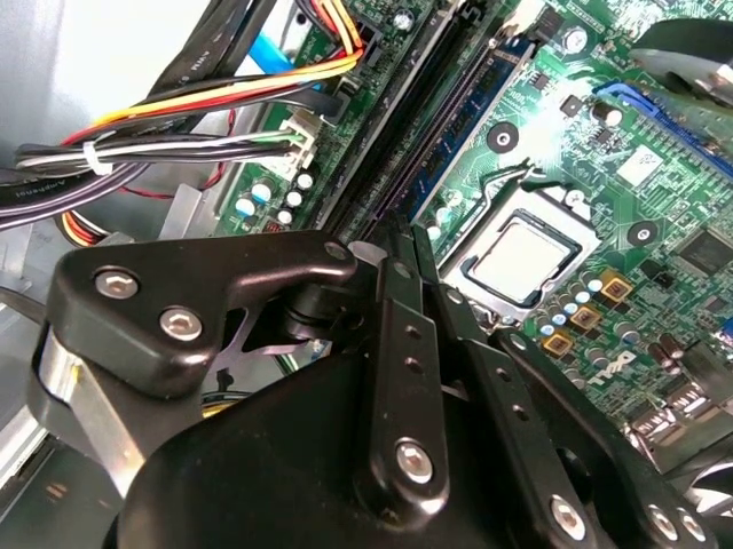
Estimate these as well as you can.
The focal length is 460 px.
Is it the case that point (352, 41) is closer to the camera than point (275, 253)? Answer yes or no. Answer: No
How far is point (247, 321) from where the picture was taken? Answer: About 10.1 centimeters
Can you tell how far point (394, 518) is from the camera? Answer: About 6.1 centimeters
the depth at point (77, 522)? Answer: About 20.6 centimeters
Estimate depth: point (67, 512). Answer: About 20.7 centimeters
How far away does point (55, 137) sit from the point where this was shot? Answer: About 19.8 centimeters
